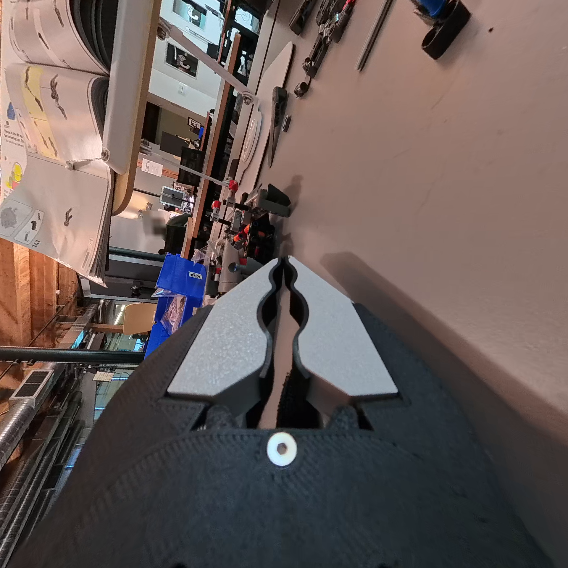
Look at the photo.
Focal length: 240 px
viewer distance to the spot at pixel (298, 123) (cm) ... 23.2
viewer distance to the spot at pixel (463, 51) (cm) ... 9.2
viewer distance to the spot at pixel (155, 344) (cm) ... 59.6
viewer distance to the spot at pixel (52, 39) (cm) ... 26.2
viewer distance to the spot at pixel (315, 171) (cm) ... 18.4
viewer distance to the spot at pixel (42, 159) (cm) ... 35.0
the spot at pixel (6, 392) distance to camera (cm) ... 438.1
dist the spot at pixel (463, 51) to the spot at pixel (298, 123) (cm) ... 16.4
